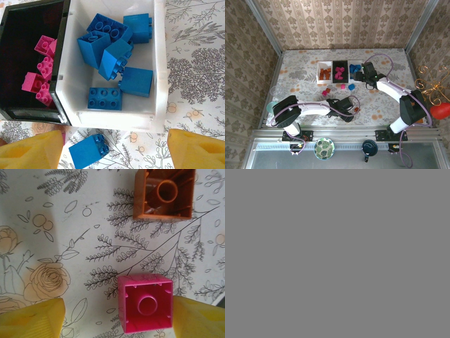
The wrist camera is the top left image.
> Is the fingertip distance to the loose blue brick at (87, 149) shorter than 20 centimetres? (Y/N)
Y.
